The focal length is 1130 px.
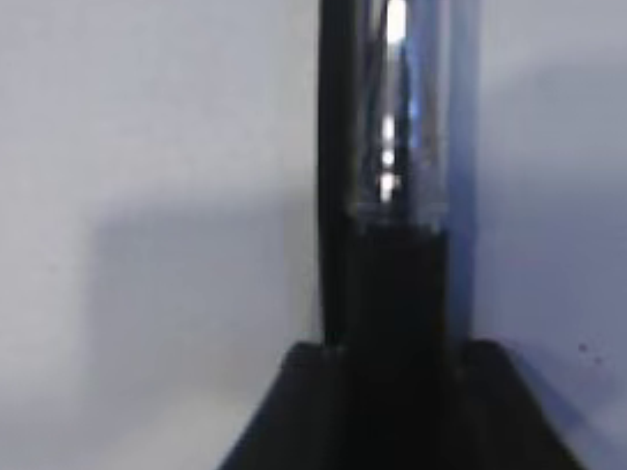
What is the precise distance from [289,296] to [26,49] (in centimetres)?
3.8

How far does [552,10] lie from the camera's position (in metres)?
0.111

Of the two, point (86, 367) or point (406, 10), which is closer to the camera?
point (406, 10)

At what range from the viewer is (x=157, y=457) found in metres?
0.131

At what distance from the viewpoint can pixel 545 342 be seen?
0.393 feet

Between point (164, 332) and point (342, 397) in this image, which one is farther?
point (164, 332)

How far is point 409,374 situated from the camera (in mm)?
115

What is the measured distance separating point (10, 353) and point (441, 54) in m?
0.060

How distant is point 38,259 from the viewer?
0.128 metres

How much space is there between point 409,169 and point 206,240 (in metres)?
0.025

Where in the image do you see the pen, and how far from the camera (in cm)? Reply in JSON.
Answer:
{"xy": [390, 162], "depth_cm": 11.1}

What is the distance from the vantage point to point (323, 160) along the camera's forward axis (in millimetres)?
113

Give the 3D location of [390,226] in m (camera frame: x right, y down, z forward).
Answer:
(0.008, -0.001, 0.112)

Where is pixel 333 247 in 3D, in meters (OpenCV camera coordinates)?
(0.002, 0.001, 0.116)

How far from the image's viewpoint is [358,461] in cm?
11.7

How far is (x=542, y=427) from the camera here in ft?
0.321

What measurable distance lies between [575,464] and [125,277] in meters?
0.056
